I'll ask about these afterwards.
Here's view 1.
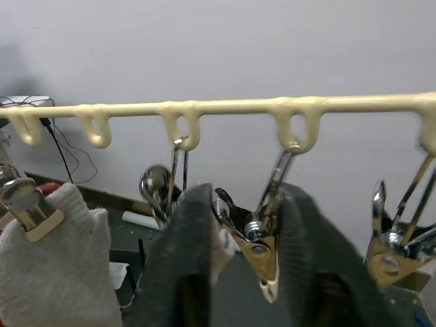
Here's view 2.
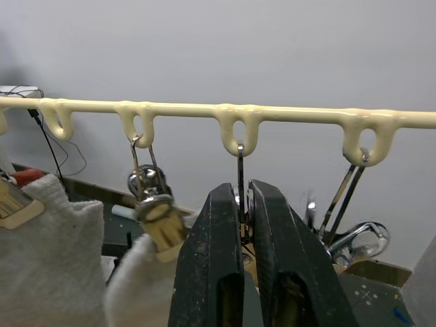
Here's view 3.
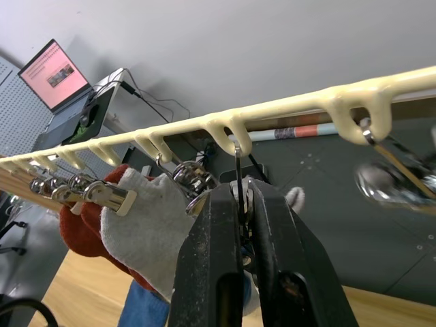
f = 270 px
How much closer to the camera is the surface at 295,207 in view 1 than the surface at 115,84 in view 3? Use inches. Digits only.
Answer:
37.3
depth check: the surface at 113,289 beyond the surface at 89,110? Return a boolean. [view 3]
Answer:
False
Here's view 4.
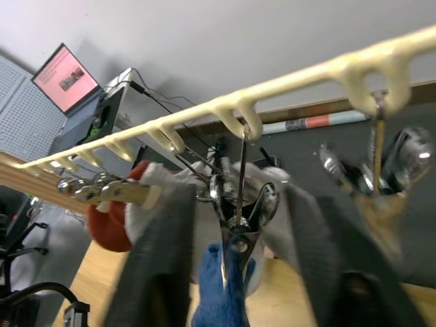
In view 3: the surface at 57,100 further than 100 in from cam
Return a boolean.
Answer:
False
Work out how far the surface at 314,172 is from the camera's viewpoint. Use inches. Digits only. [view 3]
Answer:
43.5
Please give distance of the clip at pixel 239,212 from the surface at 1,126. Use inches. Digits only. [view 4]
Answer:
69.4
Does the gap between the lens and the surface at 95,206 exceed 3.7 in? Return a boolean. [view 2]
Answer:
True
